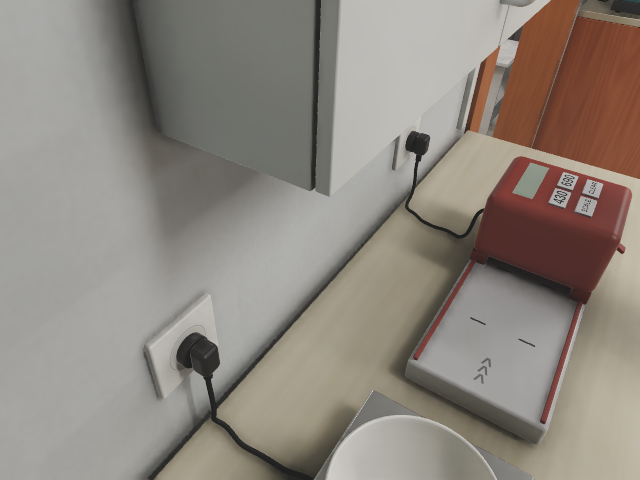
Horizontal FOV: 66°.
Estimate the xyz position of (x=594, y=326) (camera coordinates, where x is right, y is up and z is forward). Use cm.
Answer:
(39.8, -12.5, 72.0)

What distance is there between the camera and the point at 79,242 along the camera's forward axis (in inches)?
13.91

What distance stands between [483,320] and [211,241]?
1.272 ft

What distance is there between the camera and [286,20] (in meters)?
0.263

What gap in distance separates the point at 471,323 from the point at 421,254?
0.627 ft

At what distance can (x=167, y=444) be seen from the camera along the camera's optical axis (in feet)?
1.839

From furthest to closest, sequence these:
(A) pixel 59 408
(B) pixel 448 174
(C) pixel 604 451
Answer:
1. (B) pixel 448 174
2. (C) pixel 604 451
3. (A) pixel 59 408

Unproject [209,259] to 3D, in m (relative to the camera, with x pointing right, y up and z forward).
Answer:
(-0.111, -0.020, 0.498)

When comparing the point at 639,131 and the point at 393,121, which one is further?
the point at 639,131

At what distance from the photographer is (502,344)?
63.8 centimetres

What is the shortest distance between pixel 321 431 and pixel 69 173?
1.328ft

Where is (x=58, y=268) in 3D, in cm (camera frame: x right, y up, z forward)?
(-18.2, -2.0, 34.6)

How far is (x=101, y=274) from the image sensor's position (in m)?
0.382

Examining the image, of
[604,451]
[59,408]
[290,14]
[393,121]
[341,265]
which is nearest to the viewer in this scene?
[290,14]

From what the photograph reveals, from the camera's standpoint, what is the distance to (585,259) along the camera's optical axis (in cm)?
65.8

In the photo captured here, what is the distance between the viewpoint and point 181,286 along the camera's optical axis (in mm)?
475

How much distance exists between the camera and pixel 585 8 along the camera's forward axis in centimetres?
216.2

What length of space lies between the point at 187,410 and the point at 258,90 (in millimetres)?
411

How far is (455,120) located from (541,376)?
0.675m

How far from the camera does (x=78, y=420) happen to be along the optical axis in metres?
0.421

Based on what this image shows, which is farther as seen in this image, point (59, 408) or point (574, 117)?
point (574, 117)

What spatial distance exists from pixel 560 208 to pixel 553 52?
1843mm

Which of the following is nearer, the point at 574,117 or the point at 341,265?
the point at 341,265
